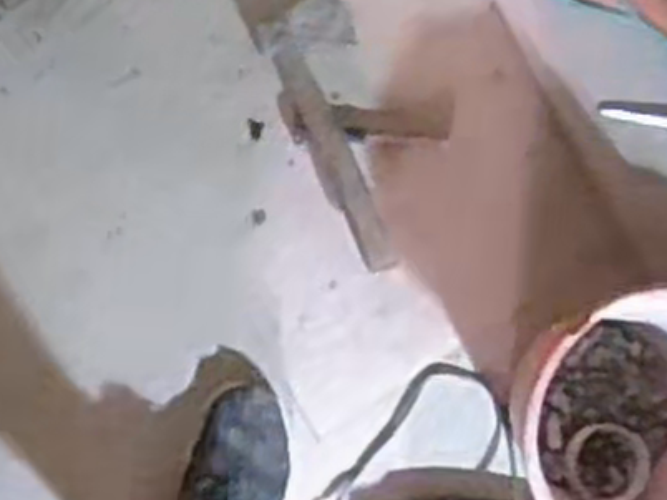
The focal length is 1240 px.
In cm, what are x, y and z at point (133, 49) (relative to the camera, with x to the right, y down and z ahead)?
(-22.0, -22.1, 135.4)

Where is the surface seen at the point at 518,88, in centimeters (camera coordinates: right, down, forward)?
(20.8, -18.1, 139.6)

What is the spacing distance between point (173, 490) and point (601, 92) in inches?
24.80

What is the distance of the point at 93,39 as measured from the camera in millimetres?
1348

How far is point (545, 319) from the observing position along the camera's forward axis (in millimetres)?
1417

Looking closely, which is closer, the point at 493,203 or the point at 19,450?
the point at 19,450

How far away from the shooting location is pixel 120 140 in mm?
1362

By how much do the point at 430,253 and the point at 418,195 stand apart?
68 millimetres

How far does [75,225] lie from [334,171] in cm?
29.1

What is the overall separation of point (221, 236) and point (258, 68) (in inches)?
7.46

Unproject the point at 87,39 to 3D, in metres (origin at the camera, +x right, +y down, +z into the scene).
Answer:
(-0.270, -0.231, 1.348)

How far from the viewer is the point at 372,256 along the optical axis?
4.544 feet

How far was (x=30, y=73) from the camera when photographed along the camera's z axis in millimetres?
1337

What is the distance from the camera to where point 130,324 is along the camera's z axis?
1.37m

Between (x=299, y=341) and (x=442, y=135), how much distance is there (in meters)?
0.28

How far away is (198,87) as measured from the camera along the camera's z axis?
1.36m

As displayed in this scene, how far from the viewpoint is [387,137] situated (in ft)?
4.58

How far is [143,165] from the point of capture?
53.80 inches

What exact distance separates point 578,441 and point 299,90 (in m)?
0.50
